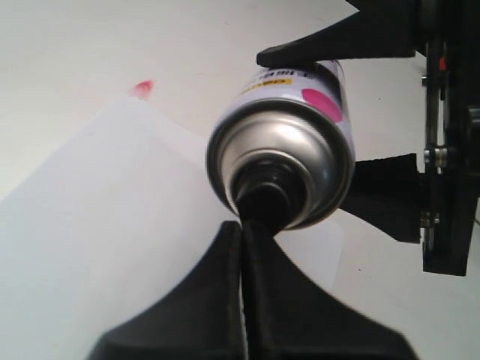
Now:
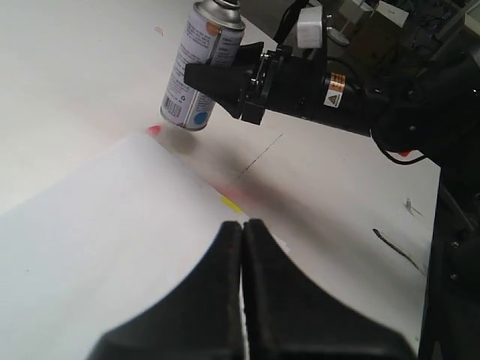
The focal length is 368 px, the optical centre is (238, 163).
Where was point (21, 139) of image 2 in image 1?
out of view
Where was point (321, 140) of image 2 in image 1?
[350, 72]
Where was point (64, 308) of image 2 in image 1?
out of view
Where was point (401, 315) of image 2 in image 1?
[477, 287]
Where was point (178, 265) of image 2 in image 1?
hidden
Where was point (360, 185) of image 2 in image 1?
[403, 126]
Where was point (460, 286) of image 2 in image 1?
out of view
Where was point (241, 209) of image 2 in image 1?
hidden
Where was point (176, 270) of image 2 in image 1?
hidden
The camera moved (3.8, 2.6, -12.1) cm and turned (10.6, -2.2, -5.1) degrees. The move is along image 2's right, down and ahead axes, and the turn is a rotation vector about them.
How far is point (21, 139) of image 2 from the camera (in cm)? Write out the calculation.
Match in image 1: out of view, so can't triangulate
Estimated depth ≈ 37.7 cm
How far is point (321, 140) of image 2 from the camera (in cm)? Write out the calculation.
Match in image 1: (350, 72)
Lens distortion: small
Corrected for the turn = (350, 72) rotated by (-10.6, 2.2, 5.1) degrees = (367, 152)
Disparity in x = 367 - 321 = 46 px
Pixels from centre = 367 - 238 = 129 px
Depth = (focal length * move right - pixels from centre * move ahead) / disparity = (368 * 3.8 - 129 * (-12.1)) / 46 = (1398.4 - (-1560.9)) / 46 = 2959.3 / 46 = 64.3 cm
